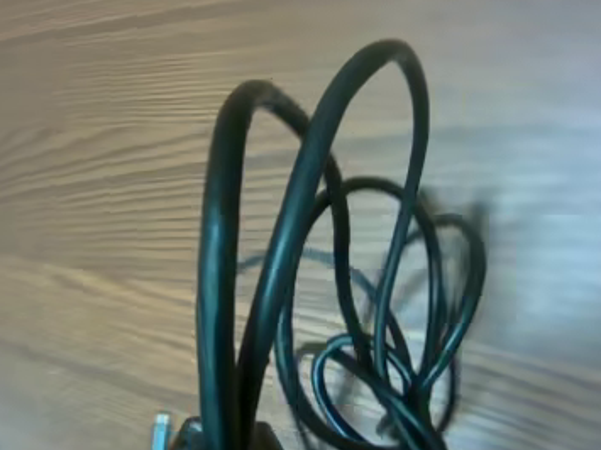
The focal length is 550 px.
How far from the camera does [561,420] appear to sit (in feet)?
0.938

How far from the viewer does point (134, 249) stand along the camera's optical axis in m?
0.411

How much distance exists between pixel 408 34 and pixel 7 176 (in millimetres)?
371

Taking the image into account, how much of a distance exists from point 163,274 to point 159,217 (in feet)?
0.143

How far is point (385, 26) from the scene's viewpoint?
13.88 inches

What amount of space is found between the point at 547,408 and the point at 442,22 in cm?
22.2

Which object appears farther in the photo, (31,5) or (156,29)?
(31,5)

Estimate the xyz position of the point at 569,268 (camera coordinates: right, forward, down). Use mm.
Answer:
(136, 294, 22)

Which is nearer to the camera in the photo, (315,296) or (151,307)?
(315,296)

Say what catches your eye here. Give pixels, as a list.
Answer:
- pinched cables [308,198]

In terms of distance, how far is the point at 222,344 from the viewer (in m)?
0.081

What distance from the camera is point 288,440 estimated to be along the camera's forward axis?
13.47 inches

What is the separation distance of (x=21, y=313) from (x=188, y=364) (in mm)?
184

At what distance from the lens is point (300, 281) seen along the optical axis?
35.2cm

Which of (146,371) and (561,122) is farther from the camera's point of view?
(146,371)

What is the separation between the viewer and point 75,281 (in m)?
0.433

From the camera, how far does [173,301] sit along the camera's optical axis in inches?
15.39

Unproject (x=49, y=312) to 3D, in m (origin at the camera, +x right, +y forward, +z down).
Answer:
(-0.212, 0.441, 0.073)
